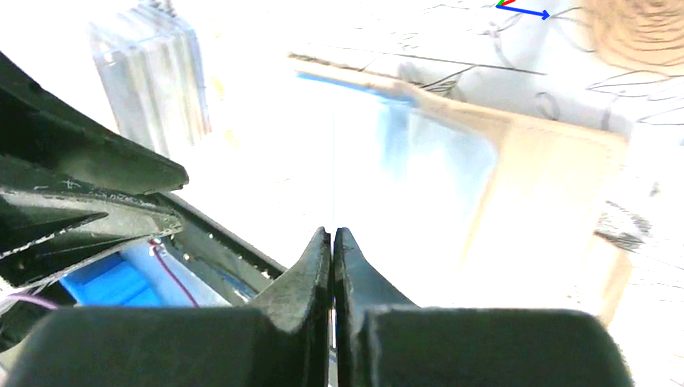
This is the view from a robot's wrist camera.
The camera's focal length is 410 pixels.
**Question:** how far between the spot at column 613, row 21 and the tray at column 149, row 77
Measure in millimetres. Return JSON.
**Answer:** {"estimate_mm": 234}

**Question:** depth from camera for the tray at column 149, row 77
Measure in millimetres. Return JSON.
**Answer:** {"estimate_mm": 243}

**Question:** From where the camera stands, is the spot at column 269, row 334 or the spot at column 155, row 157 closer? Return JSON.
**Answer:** {"estimate": "spot at column 269, row 334"}

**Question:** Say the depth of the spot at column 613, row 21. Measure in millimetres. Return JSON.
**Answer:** {"estimate_mm": 114}

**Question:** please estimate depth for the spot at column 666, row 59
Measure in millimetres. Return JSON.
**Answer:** {"estimate_mm": 111}

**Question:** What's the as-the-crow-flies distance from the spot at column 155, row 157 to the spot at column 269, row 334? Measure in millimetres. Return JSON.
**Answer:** {"estimate_mm": 198}

